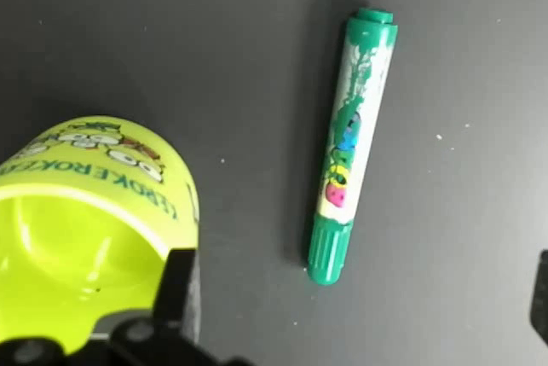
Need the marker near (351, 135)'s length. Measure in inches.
My estimate is 4.7in.
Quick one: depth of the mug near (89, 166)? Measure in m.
Its depth is about 0.196m.
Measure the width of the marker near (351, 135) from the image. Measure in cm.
1.8cm, roughly.
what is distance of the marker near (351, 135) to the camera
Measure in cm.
It's 25.3cm away.
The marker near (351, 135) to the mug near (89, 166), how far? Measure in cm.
It's about 10.9cm.
